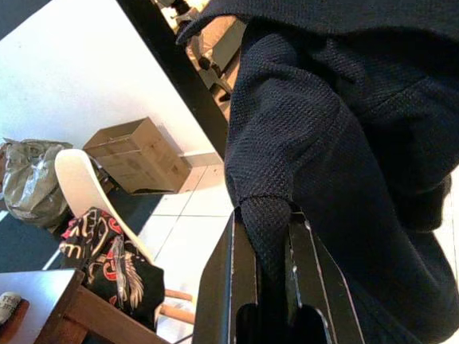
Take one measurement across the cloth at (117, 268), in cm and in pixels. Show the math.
True span ≈ 28.4 cm
Opposite edges: (69, 225), (159, 306)
Apparent span = sqrt((159 - 69)^2 + (306 - 225)^2) = 121 px
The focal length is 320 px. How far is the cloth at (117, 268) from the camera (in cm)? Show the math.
Depth = focal length * true span / apparent span = 320 * 28.4 / 121 = 75.1 cm
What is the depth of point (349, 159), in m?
0.096
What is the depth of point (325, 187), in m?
0.098
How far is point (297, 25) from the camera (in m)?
0.090
